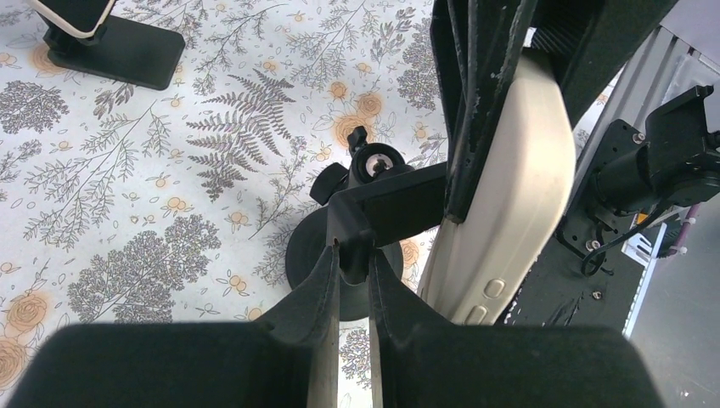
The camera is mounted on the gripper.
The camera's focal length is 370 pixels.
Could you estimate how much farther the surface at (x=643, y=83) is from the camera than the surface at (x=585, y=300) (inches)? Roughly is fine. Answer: 5
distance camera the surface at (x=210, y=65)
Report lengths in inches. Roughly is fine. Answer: 16
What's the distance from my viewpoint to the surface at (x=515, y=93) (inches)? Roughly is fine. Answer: 4
